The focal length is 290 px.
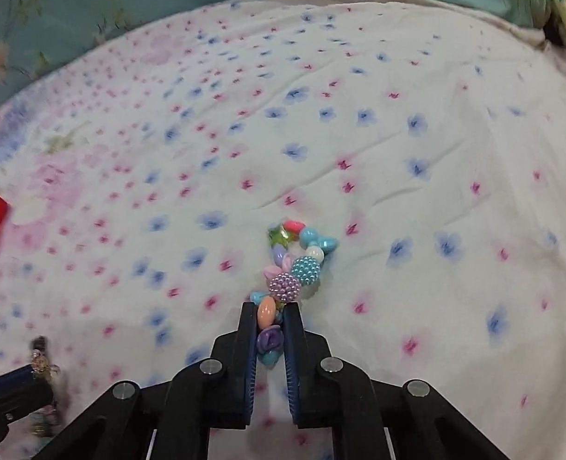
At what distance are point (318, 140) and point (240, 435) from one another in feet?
0.56

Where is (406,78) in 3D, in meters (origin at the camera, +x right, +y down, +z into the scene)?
(0.107, -0.129, 0.202)

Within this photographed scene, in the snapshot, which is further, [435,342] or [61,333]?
[61,333]

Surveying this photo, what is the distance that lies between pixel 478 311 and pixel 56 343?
26.5 centimetres

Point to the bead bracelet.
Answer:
(289, 276)

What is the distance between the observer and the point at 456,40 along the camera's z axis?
0.25 m

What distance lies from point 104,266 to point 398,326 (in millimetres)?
183

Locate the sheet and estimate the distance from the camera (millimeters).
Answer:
[447,151], 156 millimeters

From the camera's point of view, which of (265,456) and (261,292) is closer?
(265,456)

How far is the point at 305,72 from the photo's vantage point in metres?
0.23

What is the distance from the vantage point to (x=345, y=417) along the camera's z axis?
0.186 ft

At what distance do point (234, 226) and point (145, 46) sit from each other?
13.20 inches

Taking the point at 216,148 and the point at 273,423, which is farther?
the point at 216,148

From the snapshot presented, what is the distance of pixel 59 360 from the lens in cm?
14.1

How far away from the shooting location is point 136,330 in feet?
0.44

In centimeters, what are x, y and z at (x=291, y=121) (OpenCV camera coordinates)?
(0.6, -7.7, 19.3)

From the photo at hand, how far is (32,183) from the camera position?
23.6 cm

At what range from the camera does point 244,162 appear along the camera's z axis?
7.17 inches

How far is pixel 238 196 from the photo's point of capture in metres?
0.17
